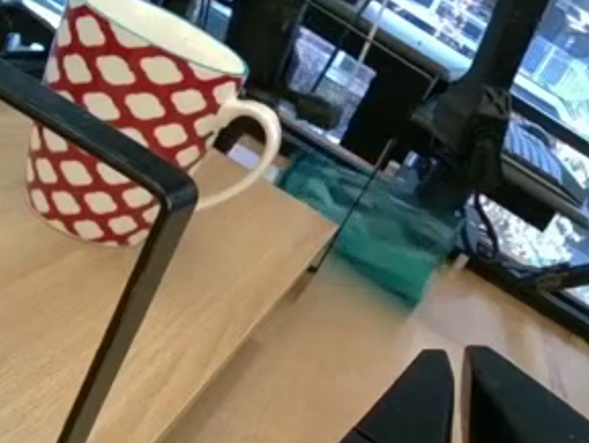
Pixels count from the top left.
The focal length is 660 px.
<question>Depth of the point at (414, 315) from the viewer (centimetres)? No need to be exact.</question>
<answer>56 cm</answer>
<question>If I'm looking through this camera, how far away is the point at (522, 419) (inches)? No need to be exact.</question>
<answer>3 in</answer>
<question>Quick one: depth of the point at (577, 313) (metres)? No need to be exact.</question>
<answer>0.73 m</answer>
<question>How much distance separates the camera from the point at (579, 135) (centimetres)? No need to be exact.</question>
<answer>216 cm</answer>
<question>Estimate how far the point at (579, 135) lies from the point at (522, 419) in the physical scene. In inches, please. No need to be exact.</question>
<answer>91 in</answer>
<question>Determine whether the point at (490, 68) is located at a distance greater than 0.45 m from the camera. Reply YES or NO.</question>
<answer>YES</answer>
